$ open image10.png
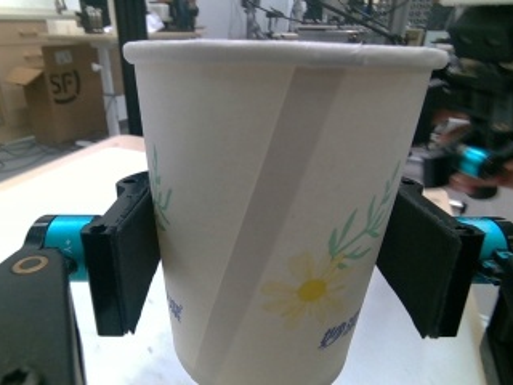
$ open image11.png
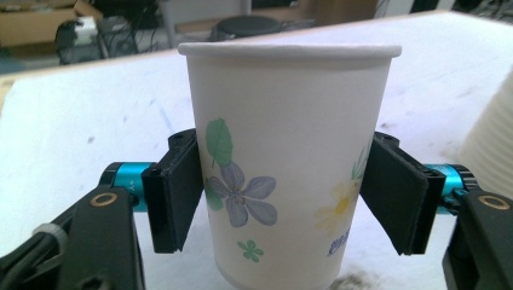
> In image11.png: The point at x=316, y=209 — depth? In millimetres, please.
Roughly 79 mm
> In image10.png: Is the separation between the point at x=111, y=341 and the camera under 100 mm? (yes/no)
No
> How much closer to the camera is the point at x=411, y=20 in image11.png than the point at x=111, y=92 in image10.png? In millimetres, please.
1529 mm
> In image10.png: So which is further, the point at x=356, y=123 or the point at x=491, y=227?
The point at x=491, y=227
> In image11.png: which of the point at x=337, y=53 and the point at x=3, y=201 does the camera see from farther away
The point at x=3, y=201
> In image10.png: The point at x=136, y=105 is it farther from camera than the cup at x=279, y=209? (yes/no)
Yes
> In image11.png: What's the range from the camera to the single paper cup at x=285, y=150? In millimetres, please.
Roughly 70 mm
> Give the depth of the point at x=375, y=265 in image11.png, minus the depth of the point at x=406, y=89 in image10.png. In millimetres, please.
74 mm
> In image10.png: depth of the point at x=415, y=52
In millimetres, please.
Roughly 60 mm
